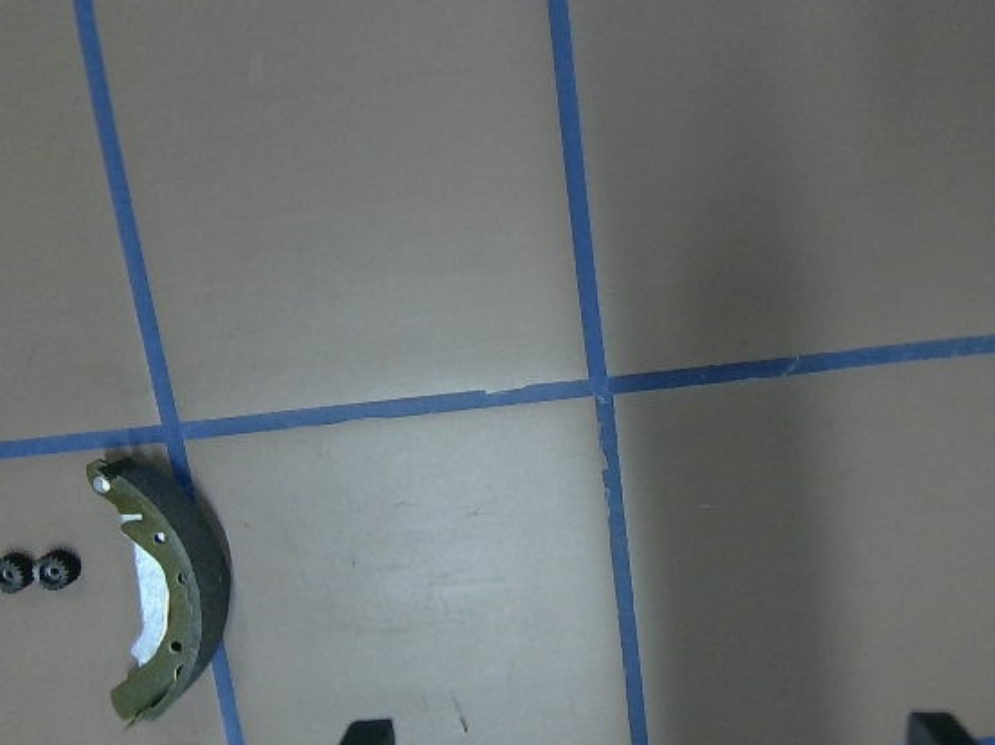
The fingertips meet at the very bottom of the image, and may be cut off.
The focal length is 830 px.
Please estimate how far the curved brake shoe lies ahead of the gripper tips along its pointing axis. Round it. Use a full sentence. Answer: The forward distance from the fingertips along the gripper's axis to the curved brake shoe is 29 cm.
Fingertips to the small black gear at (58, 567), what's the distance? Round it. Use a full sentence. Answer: The gap from the gripper tips to the small black gear at (58, 567) is around 44 cm.
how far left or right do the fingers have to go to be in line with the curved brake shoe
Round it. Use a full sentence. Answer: Laterally, the curved brake shoe lies away from the gripper tips by 23 cm to the left.
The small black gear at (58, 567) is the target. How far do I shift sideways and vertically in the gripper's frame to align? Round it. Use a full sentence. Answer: The sideways and vertical offset from the gripper's axis to the small black gear at (58, 567) is 31 cm to the left and 5 cm down.
